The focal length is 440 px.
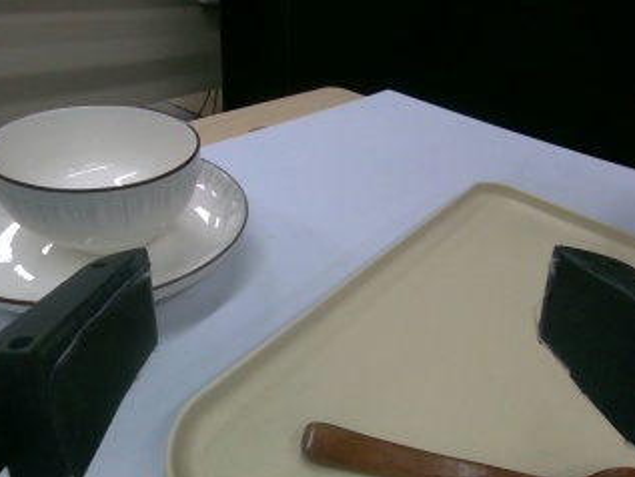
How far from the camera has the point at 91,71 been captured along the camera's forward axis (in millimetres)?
1406

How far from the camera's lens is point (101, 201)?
0.209 metres

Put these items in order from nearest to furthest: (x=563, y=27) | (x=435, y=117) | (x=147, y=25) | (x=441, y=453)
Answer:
(x=441, y=453) → (x=435, y=117) → (x=563, y=27) → (x=147, y=25)

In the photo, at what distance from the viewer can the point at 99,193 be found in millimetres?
206

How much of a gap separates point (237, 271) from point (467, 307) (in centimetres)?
15.0

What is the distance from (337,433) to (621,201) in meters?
0.425

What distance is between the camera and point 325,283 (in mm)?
284

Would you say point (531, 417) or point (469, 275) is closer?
point (531, 417)

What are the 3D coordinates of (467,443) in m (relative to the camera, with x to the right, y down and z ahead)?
(0.069, 0.095, 0.203)

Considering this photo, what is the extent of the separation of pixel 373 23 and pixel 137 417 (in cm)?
136.0

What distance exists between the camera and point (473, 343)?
0.840ft

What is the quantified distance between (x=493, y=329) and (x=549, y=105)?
1062mm

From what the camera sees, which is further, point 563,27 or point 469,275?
point 563,27

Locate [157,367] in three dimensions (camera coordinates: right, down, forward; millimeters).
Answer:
(-80, 65, 214)

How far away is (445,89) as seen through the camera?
126.7 cm

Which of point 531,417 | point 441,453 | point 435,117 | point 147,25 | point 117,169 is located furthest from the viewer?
point 147,25

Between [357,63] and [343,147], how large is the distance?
1.041 meters

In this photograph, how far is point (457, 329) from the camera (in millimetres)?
263

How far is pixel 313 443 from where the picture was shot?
0.182m

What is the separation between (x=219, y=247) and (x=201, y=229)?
0.123 ft

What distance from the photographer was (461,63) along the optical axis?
121.1 centimetres

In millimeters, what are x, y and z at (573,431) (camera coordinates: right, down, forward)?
(127, 96, 218)

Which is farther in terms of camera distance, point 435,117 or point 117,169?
point 435,117
